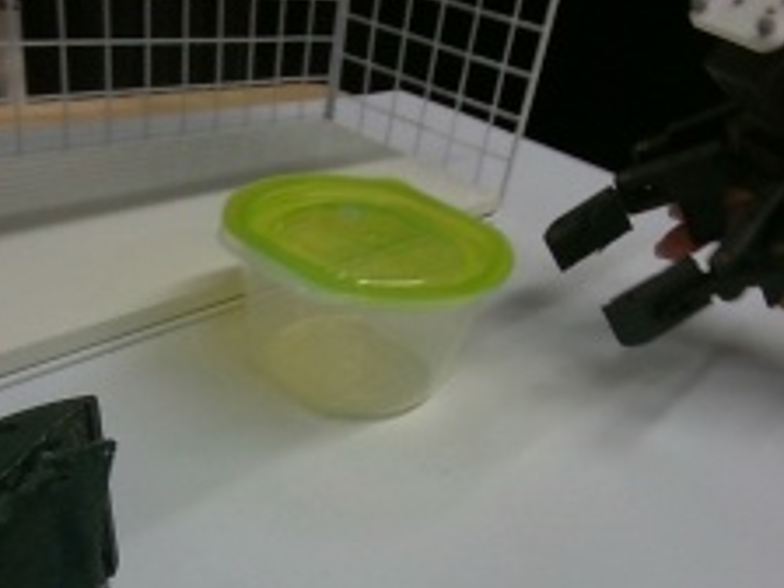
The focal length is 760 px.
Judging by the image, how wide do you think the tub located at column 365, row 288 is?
9.7 cm
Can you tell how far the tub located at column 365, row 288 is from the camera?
It's 24.3 cm away.
